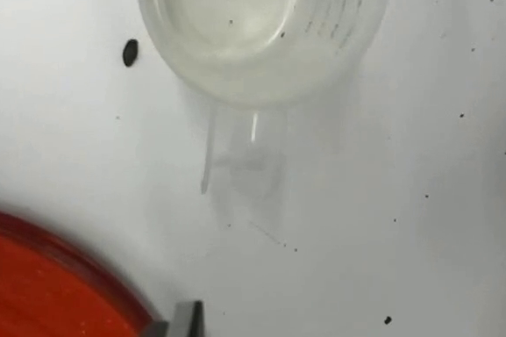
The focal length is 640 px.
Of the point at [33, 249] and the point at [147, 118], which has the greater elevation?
The point at [33, 249]

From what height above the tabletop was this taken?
30.5 cm

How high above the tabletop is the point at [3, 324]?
1.7 cm

